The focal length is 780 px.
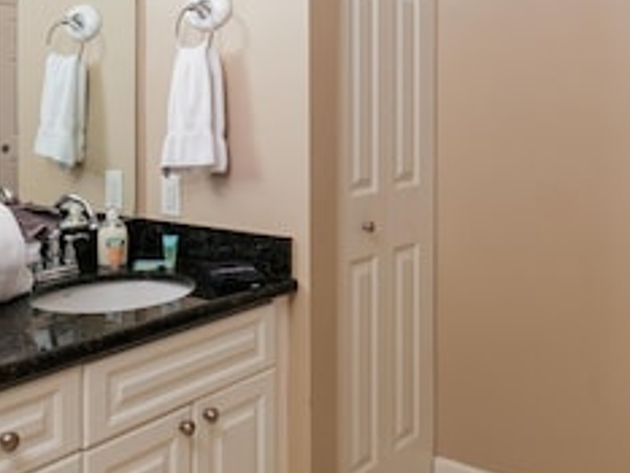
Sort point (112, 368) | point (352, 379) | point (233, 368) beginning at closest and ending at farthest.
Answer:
point (112, 368) < point (233, 368) < point (352, 379)

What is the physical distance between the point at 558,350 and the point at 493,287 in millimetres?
248

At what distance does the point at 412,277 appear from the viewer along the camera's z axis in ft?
8.20

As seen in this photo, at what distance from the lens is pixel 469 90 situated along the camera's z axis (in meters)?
2.48

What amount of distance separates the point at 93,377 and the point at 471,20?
161 centimetres

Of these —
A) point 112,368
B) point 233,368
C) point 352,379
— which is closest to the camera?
point 112,368

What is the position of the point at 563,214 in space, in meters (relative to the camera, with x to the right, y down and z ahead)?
(0.72, -0.08, 2.40)

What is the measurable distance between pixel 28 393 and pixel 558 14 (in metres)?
1.79

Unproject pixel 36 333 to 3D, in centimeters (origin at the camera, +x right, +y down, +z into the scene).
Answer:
(-55, 19, 153)

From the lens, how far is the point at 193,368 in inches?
70.4

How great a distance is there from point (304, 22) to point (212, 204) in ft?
1.85

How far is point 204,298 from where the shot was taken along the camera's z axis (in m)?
1.87

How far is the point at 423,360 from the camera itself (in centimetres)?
261

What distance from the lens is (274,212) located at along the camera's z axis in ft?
6.67

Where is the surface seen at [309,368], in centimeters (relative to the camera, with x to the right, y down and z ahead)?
(-2, 32, 208)

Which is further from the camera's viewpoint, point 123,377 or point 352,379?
point 352,379

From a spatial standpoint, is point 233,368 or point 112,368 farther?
point 233,368

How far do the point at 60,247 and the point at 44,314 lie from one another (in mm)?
399

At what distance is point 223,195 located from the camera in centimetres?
211

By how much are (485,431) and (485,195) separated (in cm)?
74

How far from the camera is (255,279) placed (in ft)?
6.51

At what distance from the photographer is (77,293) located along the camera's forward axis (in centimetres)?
198
